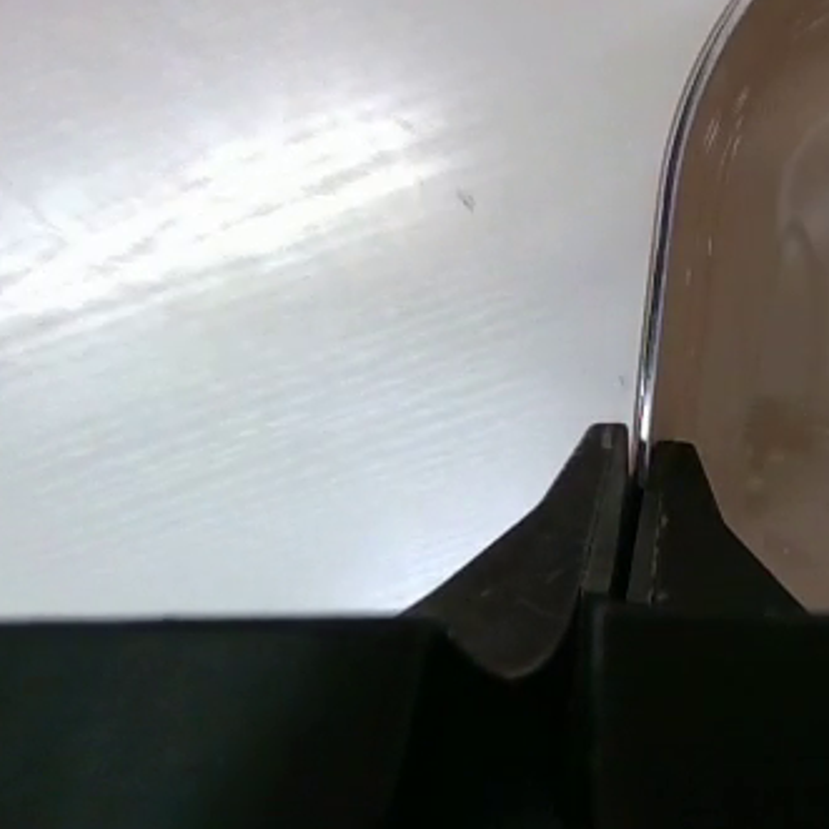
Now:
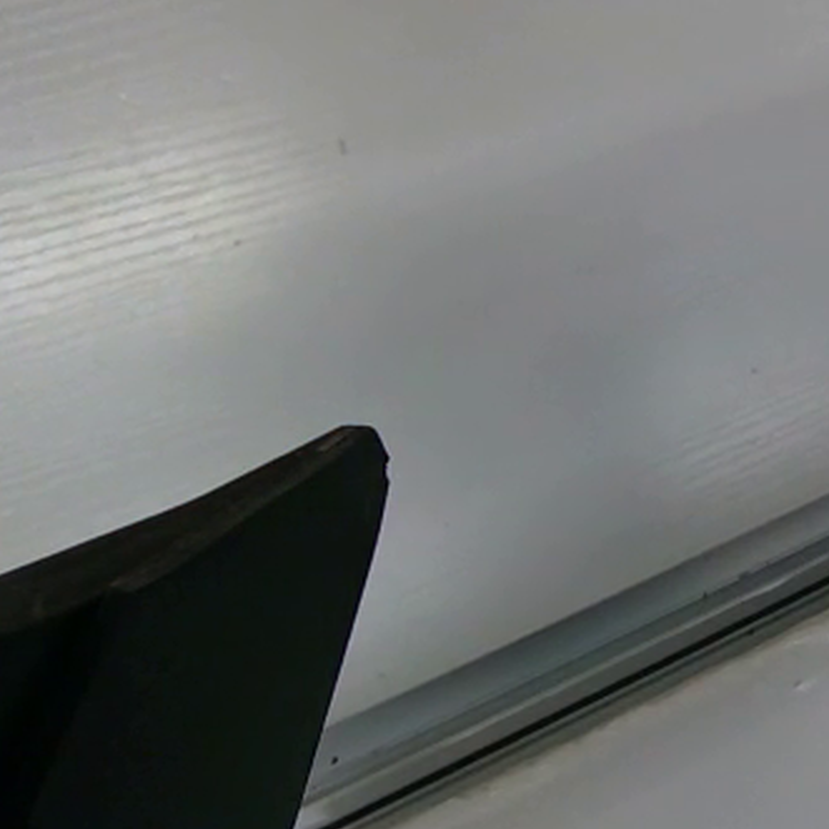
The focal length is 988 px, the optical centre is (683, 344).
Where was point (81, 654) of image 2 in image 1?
on the gripper
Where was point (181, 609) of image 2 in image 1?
on the gripper
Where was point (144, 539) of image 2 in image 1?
on the gripper
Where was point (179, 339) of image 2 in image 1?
out of view
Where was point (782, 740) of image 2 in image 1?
out of view
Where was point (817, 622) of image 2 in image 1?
out of view
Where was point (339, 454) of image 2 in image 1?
on the gripper
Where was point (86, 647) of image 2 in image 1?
on the gripper
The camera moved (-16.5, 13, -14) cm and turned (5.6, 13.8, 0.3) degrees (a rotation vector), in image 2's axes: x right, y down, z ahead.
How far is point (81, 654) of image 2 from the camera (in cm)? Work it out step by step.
Same point in image 1: it moves with the camera, so can't triangulate
Depth by eye ≈ 7.8 cm
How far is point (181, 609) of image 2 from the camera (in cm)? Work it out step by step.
Same point in image 1: it moves with the camera, so can't triangulate
Depth by eye ≈ 9.2 cm
